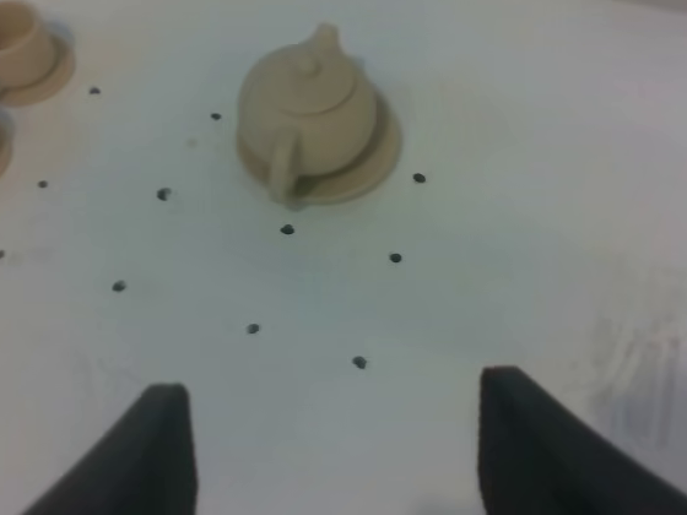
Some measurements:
Prompt: width of the knobbed lid, in m? No need to be exact. Answer in a sentence.
Response: The true width of the knobbed lid is 0.06 meters.

Prompt: Which is farther out, the knobbed lid or the saucer @ (30, 95)? Answer in a sentence.
Response: Of the knobbed lid and the saucer @ (30, 95), the camera is farther from the saucer.

